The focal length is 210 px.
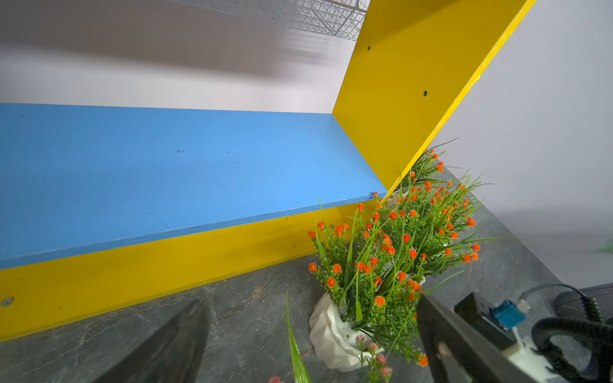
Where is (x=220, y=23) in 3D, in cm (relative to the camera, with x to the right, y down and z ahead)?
(-16.9, -29.5, 40.9)

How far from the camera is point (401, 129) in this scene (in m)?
0.292

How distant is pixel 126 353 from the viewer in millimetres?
245

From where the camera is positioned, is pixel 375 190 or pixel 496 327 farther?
pixel 375 190

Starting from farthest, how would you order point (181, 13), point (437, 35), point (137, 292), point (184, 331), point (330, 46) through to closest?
1. point (330, 46)
2. point (181, 13)
3. point (137, 292)
4. point (437, 35)
5. point (184, 331)

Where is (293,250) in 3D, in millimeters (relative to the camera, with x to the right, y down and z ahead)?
(-27, 100, 373)

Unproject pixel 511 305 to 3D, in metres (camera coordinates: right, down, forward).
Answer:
(0.158, 0.085, 0.167)

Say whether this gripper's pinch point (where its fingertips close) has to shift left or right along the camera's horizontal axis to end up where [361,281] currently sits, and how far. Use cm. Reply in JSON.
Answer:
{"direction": "right", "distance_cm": 5.2}

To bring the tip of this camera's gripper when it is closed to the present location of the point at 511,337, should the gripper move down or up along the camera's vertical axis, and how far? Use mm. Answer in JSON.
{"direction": "down", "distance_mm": 59}

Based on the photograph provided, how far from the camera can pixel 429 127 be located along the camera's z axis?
0.842 feet

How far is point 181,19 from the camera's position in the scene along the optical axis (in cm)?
38.3

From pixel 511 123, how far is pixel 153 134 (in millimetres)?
828

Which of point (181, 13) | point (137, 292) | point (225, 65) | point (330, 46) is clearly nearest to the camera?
point (137, 292)

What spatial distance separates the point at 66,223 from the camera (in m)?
0.184

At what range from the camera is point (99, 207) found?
0.656 ft

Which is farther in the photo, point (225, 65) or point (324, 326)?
point (225, 65)

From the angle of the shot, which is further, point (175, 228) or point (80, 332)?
point (80, 332)

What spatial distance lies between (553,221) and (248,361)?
743mm

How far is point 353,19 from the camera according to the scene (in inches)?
13.45

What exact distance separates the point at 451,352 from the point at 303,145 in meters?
0.300

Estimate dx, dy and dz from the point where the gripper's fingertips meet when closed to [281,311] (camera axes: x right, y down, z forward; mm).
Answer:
(-40, 117, 220)

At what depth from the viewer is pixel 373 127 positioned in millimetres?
337

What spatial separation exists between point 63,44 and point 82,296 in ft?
1.223

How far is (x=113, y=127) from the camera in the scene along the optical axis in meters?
0.263

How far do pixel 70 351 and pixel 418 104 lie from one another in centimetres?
47.7

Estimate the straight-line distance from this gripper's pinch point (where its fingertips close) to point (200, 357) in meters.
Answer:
0.049

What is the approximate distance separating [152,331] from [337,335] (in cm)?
22.6
